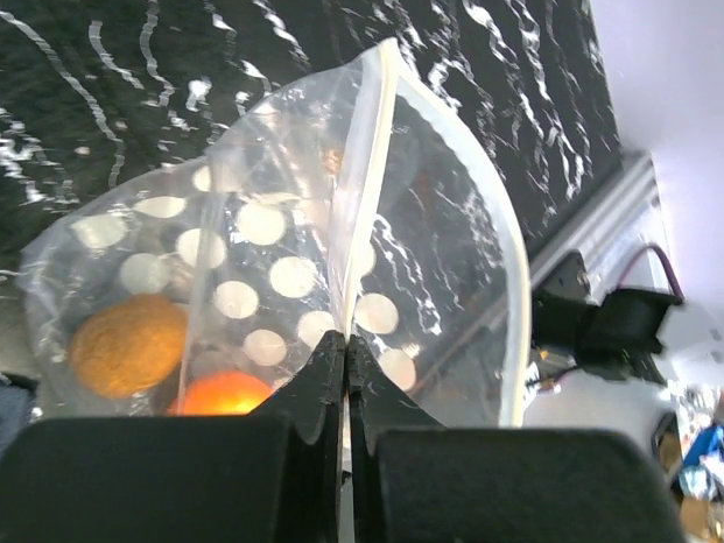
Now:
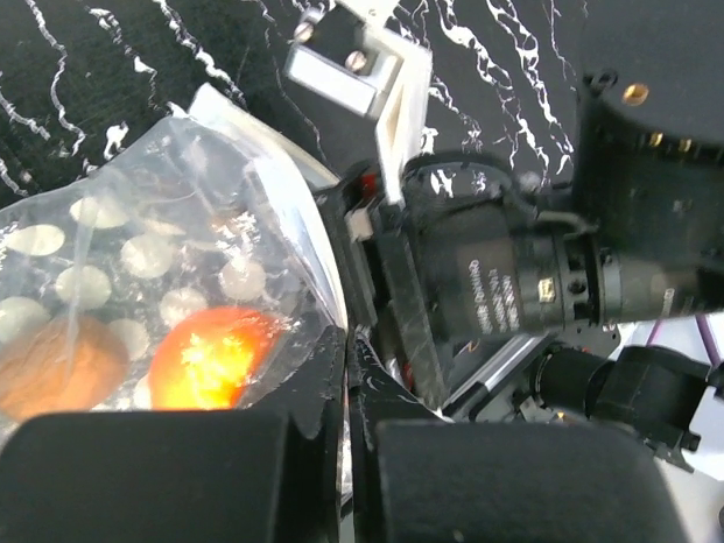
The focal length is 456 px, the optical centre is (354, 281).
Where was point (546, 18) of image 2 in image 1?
[543, 4]
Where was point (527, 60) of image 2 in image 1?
[528, 40]
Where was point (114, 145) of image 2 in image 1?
[199, 99]
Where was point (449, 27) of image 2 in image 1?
[471, 7]
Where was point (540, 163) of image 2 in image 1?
[535, 135]
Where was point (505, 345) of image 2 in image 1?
[502, 294]
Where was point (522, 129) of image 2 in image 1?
[522, 103]
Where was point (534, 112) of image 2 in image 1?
[532, 88]
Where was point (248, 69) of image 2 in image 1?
[310, 32]
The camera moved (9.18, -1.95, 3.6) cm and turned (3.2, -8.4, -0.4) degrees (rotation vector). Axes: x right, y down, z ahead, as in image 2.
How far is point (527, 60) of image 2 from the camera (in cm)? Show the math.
Same point in image 1: (528, 40)
Lens distortion: small
Without the rotation = (528, 40) rotated by (-3.2, 8.4, 0.4) degrees = (605, 58)
Shift in x = 605 - 527 = 78 px
Pixels from centre = 605 - 354 = 251 px
Depth = (focal length * move right - pixels from centre * move ahead) / shift = (456 * 9.18 - 251 * 3.6) / 78 = (4186.08 - 903.6) / 78 = 3282.48 / 78 = 42.1 cm
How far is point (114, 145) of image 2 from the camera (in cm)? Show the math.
Same point in image 1: (199, 99)
Lens distortion: small
Without the rotation = (199, 99) rotated by (-3.2, 8.4, 0.4) degrees = (274, 133)
Shift in x = 274 - 114 = 160 px
Pixels from centre = 274 - 354 = -80 px
Depth = (focal length * move right - pixels from centre * move ahead) / shift = (456 * 9.18 - (-80) * 3.6) / 160 = (4186.08 - (-288)) / 160 = 4474.08 / 160 = 28.0 cm
